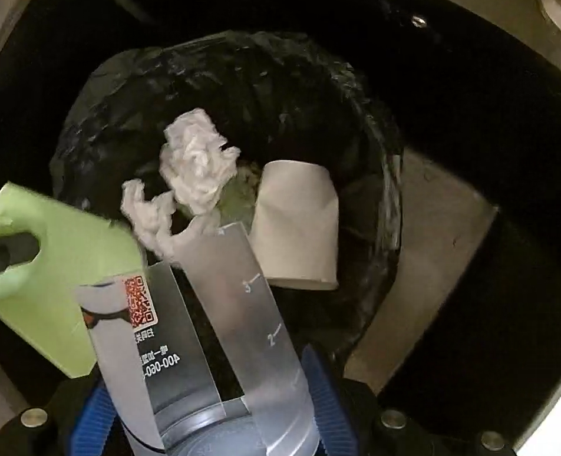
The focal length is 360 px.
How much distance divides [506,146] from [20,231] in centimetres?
28.4

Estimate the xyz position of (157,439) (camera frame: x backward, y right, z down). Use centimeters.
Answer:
(-8.3, -3.2, 5.8)

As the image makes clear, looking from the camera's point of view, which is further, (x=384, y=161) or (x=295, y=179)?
(x=295, y=179)

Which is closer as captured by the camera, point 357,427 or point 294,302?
point 357,427

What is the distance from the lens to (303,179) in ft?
0.842

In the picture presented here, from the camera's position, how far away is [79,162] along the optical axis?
23.8 cm

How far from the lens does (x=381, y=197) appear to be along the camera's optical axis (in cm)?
17.7

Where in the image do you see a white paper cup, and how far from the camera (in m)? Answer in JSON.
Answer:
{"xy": [299, 228], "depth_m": 0.248}

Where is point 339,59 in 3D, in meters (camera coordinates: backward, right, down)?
(-0.188, 0.036, -0.095)

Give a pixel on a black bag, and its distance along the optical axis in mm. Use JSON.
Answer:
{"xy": [310, 64], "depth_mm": 190}

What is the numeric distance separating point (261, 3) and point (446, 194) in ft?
0.680

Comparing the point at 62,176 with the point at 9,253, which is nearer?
the point at 9,253

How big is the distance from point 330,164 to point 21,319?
0.225m

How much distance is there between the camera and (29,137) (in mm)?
264

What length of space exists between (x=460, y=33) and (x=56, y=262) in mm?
228

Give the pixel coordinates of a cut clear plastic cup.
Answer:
(205,375)

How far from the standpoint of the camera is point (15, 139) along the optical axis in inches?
9.81

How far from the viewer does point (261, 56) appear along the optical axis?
208mm

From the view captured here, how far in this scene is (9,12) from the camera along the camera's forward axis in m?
0.196

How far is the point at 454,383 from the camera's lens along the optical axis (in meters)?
0.219
